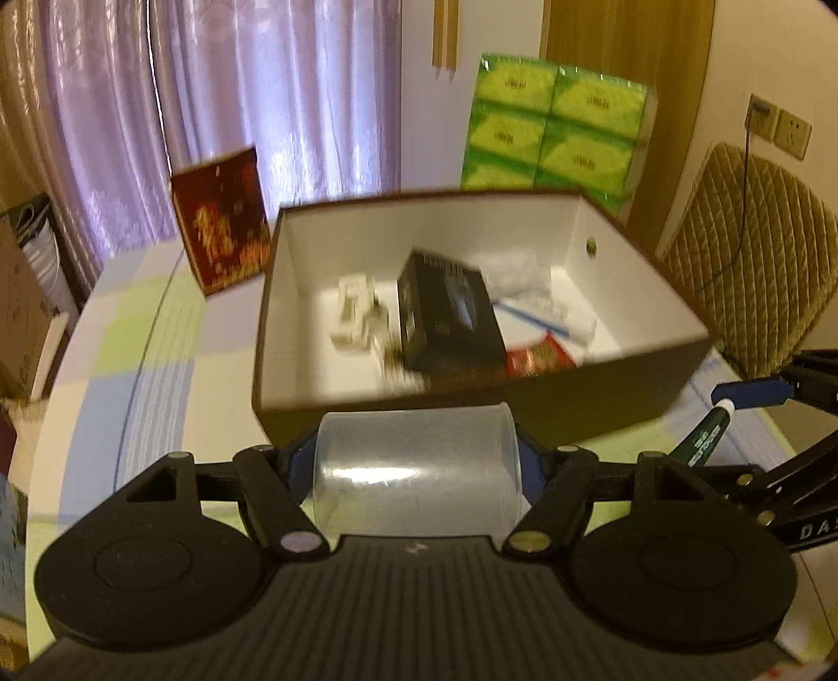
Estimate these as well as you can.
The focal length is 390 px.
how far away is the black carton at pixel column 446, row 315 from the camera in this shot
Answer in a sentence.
Along the camera's viewing axis, the black carton at pixel column 446, row 315 is 13.1 inches out.
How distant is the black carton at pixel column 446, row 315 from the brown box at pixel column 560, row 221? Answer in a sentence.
The distance of the brown box at pixel column 560, row 221 from the black carton at pixel column 446, row 315 is about 8.6 inches.
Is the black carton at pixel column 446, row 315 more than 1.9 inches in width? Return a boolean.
true
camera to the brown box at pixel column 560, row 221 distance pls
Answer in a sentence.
In this image, the depth of the brown box at pixel column 560, row 221 is roughly 17.2 inches.
